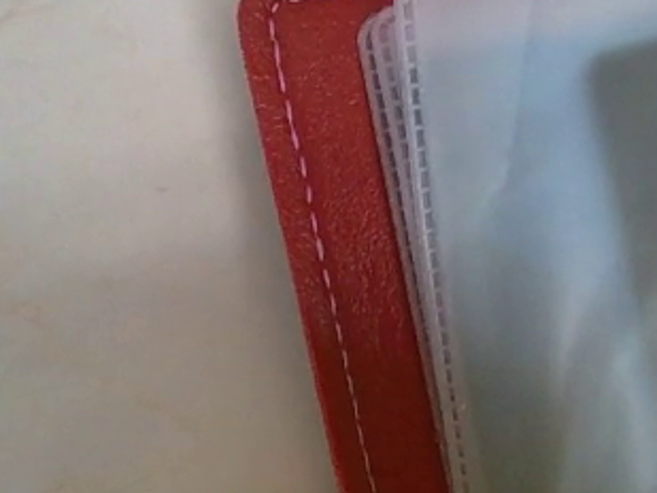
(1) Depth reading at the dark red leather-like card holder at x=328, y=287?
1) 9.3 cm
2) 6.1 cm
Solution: 1
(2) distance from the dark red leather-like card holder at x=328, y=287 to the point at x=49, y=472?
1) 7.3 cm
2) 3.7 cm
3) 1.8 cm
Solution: 2
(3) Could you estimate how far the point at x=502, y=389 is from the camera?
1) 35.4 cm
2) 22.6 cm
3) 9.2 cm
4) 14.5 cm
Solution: 3
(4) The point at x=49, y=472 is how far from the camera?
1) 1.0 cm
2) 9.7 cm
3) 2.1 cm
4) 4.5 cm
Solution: 2
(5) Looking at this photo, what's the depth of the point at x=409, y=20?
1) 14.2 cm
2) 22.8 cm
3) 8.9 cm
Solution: 3
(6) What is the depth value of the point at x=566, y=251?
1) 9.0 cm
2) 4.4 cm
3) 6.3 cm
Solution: 1
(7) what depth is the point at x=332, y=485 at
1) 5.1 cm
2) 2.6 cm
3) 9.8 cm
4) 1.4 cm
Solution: 3
